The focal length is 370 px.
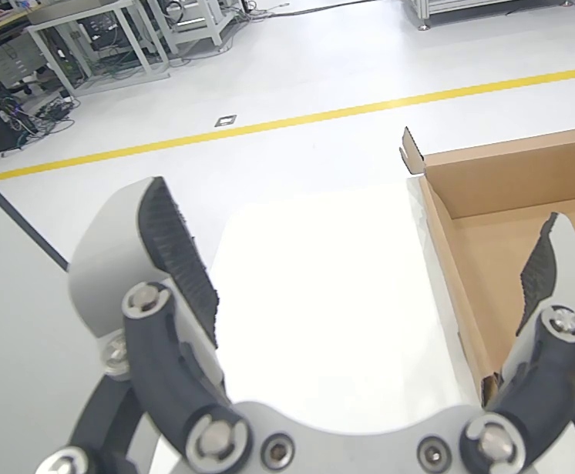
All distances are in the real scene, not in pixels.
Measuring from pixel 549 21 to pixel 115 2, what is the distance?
3.420m

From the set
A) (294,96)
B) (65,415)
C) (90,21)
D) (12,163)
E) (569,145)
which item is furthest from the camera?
(90,21)

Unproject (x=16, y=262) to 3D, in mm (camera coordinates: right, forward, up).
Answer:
(-351, 538, -32)

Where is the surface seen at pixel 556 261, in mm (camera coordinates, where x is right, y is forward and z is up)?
(71, 88, -7)

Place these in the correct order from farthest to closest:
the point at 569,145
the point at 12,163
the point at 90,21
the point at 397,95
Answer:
1. the point at 90,21
2. the point at 12,163
3. the point at 397,95
4. the point at 569,145

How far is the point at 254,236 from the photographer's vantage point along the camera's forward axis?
1.530 feet

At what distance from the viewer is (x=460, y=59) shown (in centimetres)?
210.9

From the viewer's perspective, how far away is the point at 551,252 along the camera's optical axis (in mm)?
91

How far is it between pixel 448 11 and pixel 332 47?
3.358 feet

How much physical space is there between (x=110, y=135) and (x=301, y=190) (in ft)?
5.548

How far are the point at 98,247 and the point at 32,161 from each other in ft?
10.245

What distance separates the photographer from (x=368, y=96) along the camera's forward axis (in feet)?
6.834

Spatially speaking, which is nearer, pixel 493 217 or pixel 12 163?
pixel 493 217

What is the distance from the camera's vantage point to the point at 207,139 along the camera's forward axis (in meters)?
2.229

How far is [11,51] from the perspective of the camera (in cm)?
335.0

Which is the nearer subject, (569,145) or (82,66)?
(569,145)

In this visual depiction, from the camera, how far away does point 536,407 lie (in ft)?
0.203

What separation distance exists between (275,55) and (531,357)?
3262 mm

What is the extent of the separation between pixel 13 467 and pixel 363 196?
0.528 m

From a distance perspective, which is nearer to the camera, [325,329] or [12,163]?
[325,329]

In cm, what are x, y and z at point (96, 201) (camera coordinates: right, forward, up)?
(-97.9, 207.0, 18.6)

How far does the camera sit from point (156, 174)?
6.889 ft

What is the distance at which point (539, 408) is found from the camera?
0.202 feet
